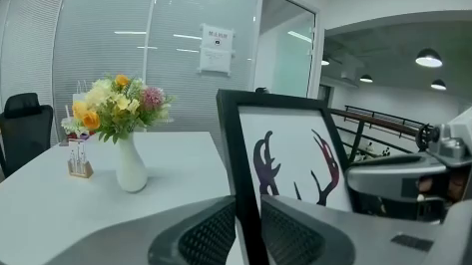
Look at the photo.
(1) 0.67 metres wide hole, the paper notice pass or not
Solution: Yep
